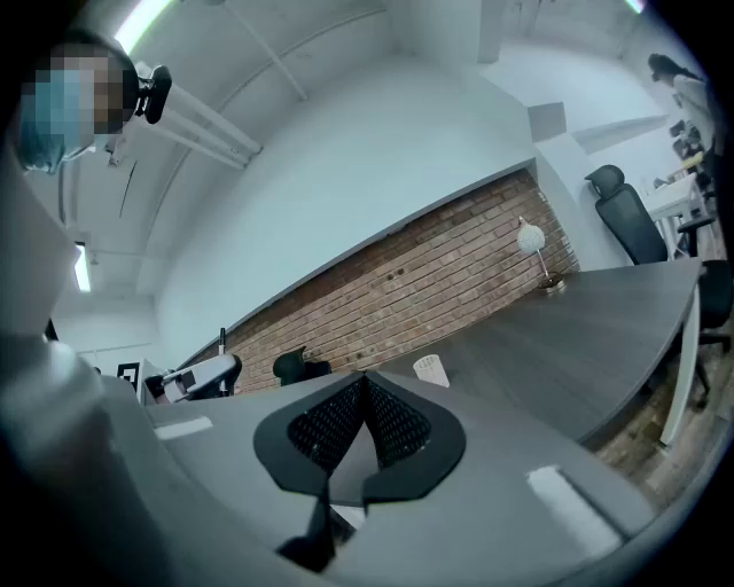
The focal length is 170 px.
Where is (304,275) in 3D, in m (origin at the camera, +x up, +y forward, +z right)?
(0.081, 1.001, -0.383)

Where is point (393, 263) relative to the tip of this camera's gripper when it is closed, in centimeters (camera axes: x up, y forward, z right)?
(20.3, 87.3, 15.4)

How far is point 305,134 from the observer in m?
1.029

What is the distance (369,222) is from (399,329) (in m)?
0.614

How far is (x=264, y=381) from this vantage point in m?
1.290

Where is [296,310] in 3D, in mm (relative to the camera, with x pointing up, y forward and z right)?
(-148, 1171, -509)

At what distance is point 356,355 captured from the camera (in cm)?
104.3

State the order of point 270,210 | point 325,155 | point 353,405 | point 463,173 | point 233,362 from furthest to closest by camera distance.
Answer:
point 270,210, point 325,155, point 463,173, point 233,362, point 353,405

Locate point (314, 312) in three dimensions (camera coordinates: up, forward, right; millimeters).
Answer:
(-155, 1127, -359)

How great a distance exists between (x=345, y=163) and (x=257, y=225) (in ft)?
2.569

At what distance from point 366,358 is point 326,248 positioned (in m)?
0.701

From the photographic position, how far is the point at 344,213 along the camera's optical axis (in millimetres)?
928

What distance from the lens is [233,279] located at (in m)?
1.211

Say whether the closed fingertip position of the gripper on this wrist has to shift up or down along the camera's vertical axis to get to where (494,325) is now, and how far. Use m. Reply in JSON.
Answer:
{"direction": "down", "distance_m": 0.110}

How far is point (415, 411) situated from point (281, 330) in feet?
4.456

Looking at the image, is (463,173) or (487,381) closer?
(487,381)

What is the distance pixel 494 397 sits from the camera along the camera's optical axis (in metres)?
0.316

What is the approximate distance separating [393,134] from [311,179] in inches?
23.44

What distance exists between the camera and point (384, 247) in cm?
99.5

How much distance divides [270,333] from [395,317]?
3.249 feet

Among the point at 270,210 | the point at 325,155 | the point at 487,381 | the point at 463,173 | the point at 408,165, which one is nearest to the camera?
the point at 487,381

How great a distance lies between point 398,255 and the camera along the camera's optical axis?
0.973m

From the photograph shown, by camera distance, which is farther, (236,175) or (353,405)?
(236,175)

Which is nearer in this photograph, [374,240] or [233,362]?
[233,362]

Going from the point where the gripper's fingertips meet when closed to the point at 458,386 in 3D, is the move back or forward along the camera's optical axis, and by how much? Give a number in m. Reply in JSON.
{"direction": "forward", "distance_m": 0.334}

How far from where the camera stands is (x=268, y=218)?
1.099 meters

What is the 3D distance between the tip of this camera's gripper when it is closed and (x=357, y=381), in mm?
12
